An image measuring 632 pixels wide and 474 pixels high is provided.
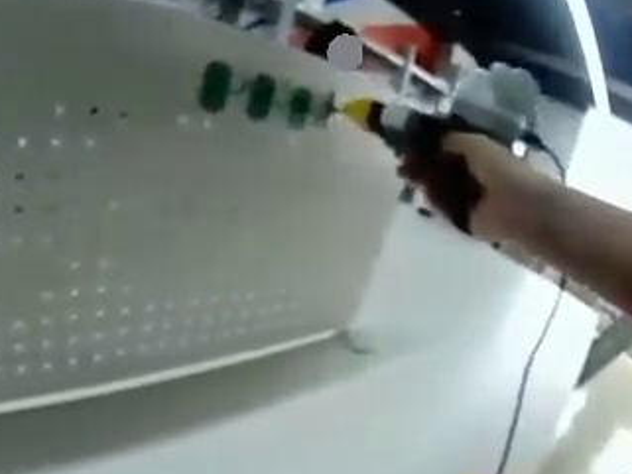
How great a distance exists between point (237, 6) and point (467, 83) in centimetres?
301.8

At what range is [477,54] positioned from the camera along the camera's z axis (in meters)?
4.754

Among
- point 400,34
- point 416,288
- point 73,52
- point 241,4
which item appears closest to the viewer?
point 73,52

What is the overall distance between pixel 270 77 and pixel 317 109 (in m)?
0.075

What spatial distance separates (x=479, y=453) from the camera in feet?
1.568

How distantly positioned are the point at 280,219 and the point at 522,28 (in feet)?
14.724

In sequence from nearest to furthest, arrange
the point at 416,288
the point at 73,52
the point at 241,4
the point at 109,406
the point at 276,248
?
the point at 73,52
the point at 109,406
the point at 276,248
the point at 416,288
the point at 241,4

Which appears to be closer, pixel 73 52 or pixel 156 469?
pixel 73 52

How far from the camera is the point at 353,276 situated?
0.622m

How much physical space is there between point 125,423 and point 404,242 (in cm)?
116.1

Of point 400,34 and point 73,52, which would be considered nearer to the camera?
point 73,52

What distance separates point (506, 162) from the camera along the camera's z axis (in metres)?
0.318

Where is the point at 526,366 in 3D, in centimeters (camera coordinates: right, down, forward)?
(46.1, 24.7, 78.0)

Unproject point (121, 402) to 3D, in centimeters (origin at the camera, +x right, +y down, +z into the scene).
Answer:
(-19.4, 16.7, 36.7)

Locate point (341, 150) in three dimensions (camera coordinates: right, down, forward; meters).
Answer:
(0.032, -0.101, 0.484)

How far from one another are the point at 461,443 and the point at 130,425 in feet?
1.362

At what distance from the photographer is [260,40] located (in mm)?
347

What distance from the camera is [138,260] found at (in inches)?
13.65

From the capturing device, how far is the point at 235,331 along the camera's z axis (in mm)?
482

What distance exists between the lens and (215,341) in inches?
18.24

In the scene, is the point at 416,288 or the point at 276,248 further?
the point at 416,288

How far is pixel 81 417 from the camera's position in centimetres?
32.7

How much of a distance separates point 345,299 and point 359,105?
320mm
